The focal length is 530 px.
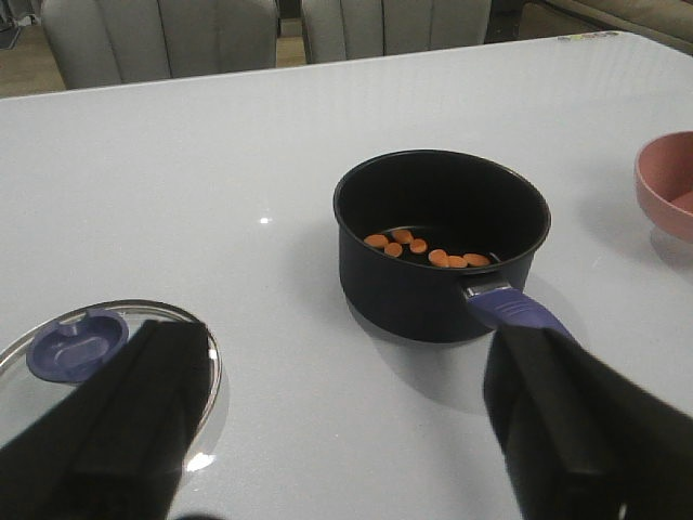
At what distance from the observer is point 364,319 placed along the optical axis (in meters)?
0.436

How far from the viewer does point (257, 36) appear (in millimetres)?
1180

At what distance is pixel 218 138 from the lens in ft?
2.241

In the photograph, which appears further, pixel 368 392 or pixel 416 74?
pixel 416 74

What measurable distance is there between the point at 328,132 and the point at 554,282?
35.7 cm

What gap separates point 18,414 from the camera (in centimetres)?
36.6

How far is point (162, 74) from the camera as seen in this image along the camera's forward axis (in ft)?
4.044

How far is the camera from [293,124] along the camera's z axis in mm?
719

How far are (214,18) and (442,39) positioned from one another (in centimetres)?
54.7

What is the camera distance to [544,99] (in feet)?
2.596

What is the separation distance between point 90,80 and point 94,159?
582 mm

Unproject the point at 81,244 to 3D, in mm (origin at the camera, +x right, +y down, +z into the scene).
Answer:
(-254, 8, 511)

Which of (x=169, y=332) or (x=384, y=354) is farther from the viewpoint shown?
(x=384, y=354)

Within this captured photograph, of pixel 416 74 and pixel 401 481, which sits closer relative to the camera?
pixel 401 481

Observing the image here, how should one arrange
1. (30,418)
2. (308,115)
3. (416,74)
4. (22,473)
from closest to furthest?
(22,473) < (30,418) < (308,115) < (416,74)

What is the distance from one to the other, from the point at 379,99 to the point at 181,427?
73.9 centimetres

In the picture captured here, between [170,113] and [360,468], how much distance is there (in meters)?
0.569

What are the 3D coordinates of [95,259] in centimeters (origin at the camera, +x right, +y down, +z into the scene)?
(-23.3, 2.2, 49.4)

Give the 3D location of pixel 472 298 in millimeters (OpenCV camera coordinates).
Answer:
(83, 42, 354)

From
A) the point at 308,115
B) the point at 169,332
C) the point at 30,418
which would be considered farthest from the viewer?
the point at 308,115

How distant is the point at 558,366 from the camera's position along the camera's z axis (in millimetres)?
94

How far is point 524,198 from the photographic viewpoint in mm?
436

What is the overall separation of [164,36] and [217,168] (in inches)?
28.94
